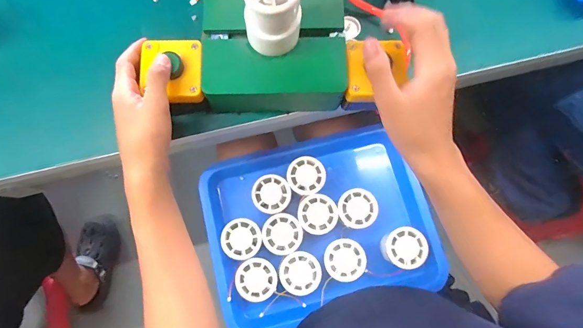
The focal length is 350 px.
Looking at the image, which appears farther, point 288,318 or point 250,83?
point 288,318

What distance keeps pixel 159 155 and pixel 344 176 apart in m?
0.310

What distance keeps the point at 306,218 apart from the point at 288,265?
7.0cm

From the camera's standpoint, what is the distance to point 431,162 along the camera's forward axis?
34.4 cm

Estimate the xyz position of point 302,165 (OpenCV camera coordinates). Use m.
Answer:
(0.015, 0.002, 0.523)

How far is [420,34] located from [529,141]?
629mm

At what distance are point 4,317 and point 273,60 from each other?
77.4 centimetres

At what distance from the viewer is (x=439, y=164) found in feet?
1.129

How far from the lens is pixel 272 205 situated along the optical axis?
509 millimetres

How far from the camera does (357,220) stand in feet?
1.664

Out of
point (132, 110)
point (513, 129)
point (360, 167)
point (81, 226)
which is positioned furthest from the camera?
point (81, 226)

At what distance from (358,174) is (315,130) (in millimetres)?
119

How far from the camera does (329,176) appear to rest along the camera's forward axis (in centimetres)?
56.5

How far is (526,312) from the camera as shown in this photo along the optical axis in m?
0.332

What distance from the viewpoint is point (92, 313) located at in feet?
3.397

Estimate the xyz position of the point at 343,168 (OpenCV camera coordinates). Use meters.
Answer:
(0.084, 0.008, 0.568)

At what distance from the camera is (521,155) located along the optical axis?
82.5 centimetres

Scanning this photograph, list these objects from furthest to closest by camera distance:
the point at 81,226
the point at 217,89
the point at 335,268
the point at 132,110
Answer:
the point at 81,226 > the point at 335,268 > the point at 217,89 > the point at 132,110

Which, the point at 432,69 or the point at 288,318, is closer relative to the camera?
the point at 432,69

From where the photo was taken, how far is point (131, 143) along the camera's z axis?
34.1 centimetres

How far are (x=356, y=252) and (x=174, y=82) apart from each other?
0.332m

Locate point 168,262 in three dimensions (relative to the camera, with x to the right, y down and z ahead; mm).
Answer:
(-126, 100, 354)

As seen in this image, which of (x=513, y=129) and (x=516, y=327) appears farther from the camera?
(x=513, y=129)
